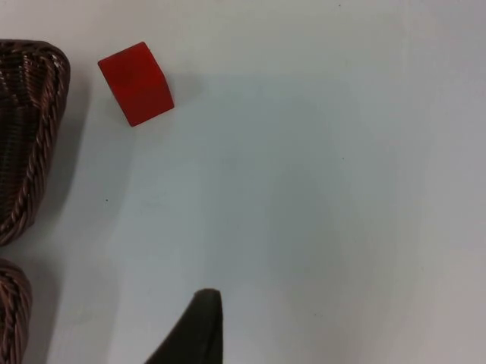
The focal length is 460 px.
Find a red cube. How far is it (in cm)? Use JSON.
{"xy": [132, 72], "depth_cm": 42.8}
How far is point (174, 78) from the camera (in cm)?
48.5
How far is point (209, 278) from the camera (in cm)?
40.1
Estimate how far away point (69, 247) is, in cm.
41.6
